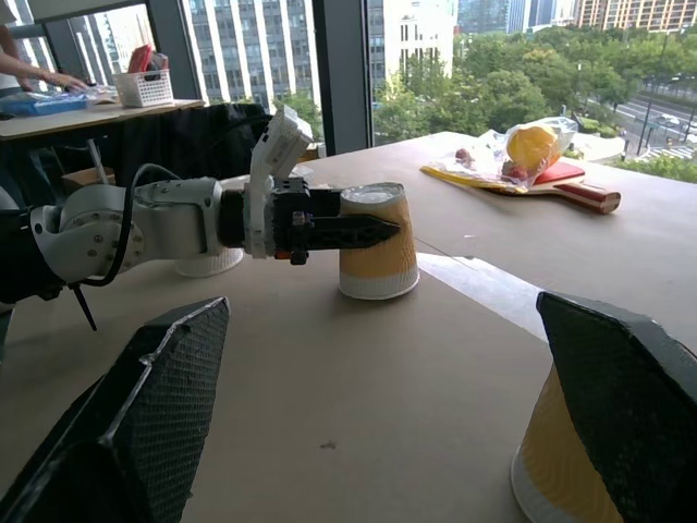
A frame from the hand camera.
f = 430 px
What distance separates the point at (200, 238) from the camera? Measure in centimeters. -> Looks like 34.4 cm.
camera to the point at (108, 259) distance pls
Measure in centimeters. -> That's 32.2 cm.
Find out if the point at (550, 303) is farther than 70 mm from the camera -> yes
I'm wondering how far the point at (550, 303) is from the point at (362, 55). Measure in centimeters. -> My estimate is 141.4 cm.
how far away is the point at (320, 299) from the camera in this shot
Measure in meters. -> Approximately 0.386 m.
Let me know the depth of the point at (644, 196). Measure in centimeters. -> That's 53.0 cm.
